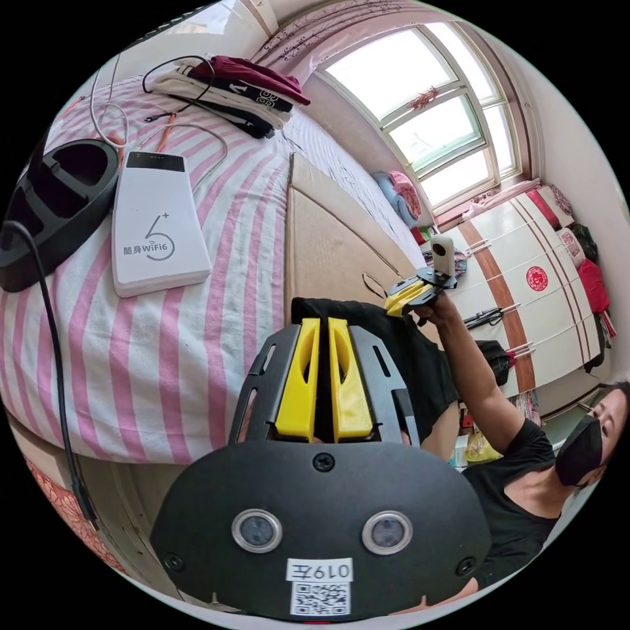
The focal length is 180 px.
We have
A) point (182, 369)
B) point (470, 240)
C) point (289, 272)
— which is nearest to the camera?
point (182, 369)

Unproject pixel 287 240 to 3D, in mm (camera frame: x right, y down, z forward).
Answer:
(-68, -188, 404)

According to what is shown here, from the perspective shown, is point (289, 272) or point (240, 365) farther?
point (289, 272)

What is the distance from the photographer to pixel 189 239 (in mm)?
208

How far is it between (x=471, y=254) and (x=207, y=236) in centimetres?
472.8

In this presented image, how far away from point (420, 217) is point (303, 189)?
4552mm

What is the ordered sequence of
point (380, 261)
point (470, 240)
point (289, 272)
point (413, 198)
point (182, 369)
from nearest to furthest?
point (182, 369)
point (289, 272)
point (380, 261)
point (413, 198)
point (470, 240)

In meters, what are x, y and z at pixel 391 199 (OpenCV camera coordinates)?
(1.226, -2.010, 2.510)

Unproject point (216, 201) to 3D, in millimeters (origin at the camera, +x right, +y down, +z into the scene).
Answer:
(-200, -238, 291)

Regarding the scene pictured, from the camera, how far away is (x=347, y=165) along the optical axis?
153.8cm

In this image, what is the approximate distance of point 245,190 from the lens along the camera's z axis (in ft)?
1.17

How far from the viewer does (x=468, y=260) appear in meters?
3.10

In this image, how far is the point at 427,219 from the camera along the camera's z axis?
3713 millimetres

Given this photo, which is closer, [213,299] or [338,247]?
[213,299]

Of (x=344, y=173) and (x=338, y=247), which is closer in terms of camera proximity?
(x=338, y=247)

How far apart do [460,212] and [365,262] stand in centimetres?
517.5

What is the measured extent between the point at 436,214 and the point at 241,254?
5584mm

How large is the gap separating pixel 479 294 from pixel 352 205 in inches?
149.52

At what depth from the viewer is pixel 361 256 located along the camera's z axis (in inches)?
25.78

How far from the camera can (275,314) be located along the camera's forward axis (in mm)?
319

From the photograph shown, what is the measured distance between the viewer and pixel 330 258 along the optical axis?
1.621 feet

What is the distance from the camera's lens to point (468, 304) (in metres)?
3.05

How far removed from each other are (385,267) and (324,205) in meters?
0.41
